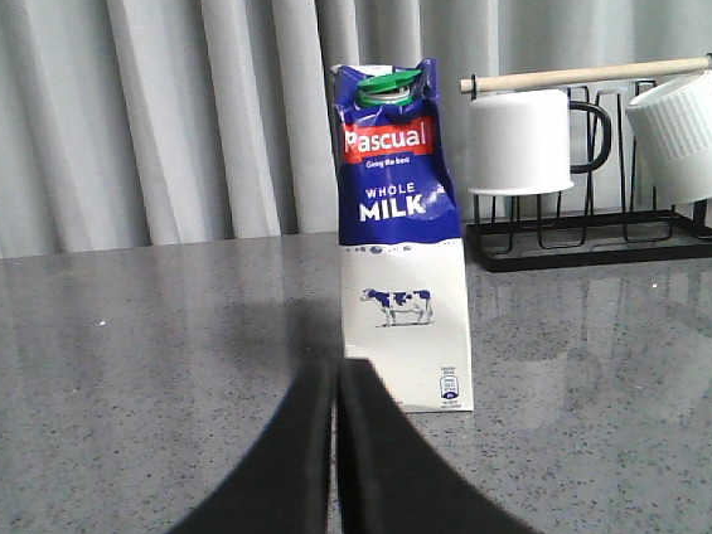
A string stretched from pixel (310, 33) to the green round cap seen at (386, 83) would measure 43 centimeters.
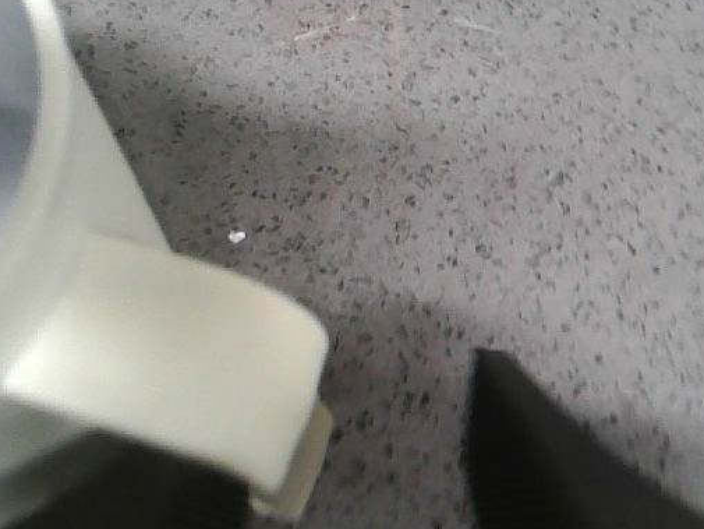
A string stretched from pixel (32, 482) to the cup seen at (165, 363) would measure 3 centimeters.
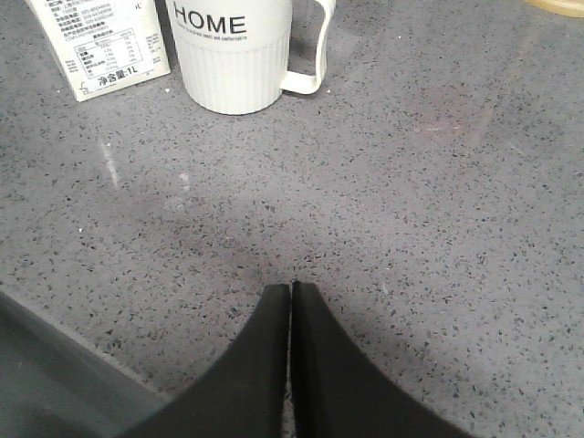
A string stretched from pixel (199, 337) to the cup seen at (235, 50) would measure 17 centimeters.
